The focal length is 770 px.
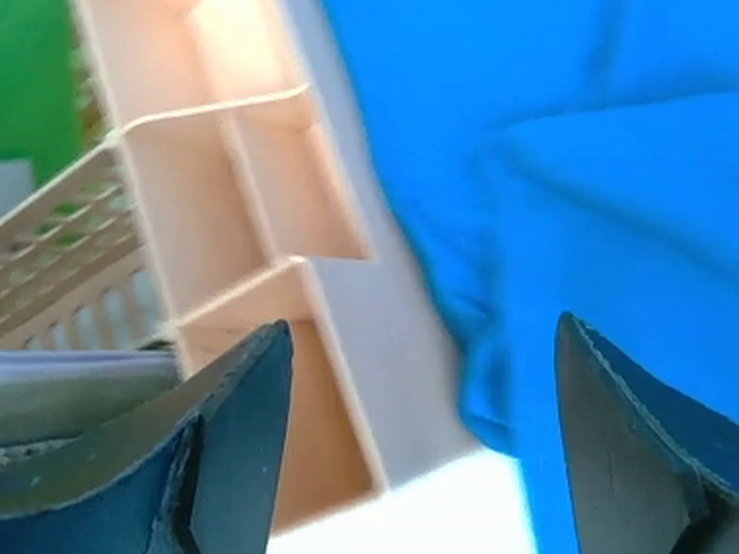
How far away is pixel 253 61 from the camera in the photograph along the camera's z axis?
0.349 metres

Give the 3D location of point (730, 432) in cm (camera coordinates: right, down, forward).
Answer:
(4.3, 1.8, 8.8)

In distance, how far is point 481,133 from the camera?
309 millimetres

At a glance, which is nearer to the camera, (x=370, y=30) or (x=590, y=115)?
(x=590, y=115)

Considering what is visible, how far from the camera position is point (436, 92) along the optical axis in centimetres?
32.3

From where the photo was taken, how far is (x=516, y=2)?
30.7 cm

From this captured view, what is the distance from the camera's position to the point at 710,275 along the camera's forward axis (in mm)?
261

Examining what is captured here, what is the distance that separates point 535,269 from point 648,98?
77 millimetres

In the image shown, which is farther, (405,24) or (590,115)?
(405,24)

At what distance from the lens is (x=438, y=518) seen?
323 millimetres

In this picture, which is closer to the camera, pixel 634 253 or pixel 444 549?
pixel 634 253

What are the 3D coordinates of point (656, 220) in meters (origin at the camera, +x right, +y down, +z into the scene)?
(0.105, -0.021, 0.270)

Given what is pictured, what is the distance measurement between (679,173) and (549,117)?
0.054 meters

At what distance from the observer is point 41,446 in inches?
10.15

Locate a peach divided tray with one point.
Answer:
[234, 164]

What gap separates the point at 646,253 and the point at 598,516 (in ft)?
0.585

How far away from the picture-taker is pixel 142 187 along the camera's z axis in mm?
297

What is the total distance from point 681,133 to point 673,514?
223 mm
